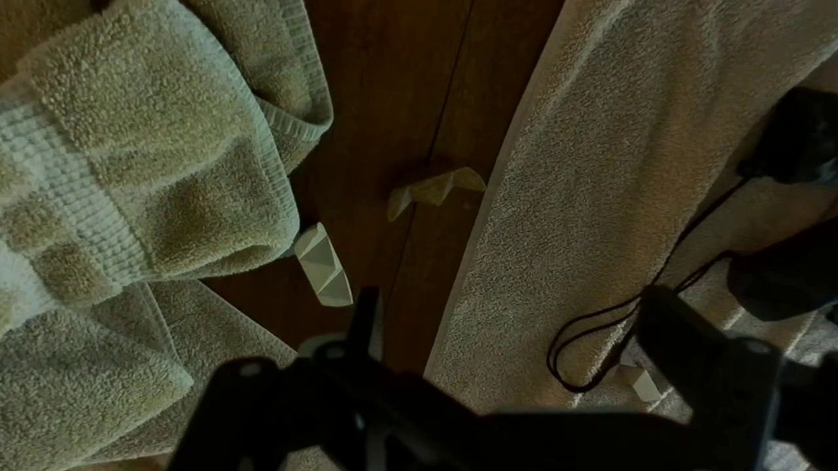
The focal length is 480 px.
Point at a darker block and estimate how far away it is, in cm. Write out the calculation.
Location: (435, 188)
Endpoints: (388, 206), (480, 176)
Span in the image = sqrt((480 - 388)^2 + (206 - 176)^2) = 97 px
Real span: about 7.1 cm
Depth = focal length * real span / span in the image = 480 * 7.1 / 97 = 35.1 cm
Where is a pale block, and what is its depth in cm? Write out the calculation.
Location: (325, 267)
Endpoints: (306, 276), (340, 261)
Span in the image = sqrt((340 - 306)^2 + (276 - 261)^2) = 37 px
Real span: about 2.7 cm
Depth = focal length * real span / span in the image = 480 * 2.7 / 37 = 35.0 cm
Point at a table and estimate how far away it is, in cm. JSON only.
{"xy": [380, 85], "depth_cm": 32.6}
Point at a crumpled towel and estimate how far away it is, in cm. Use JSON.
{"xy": [209, 176], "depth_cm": 28.8}
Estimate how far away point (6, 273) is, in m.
0.23
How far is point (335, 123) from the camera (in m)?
0.33
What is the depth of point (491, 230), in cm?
39.4
